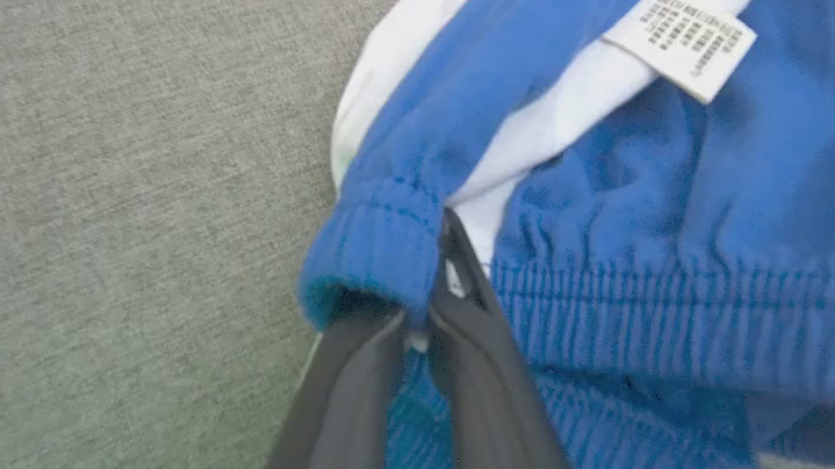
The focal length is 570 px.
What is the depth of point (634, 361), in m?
0.095
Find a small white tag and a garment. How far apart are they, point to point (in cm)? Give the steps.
Small white tag: at (692, 42), depth ≈ 13.0 cm
Garment: at (646, 237), depth ≈ 10.8 cm
Difference across the image ≈ 4.8 cm
Depth difference = 13.0 − 10.8 = 2.2 cm
Straight-line distance = √(difference across the image² + depth difference²) = √(4.8² + 2.2²) = 5.3 cm
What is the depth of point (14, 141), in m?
0.122
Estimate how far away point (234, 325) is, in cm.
11.3
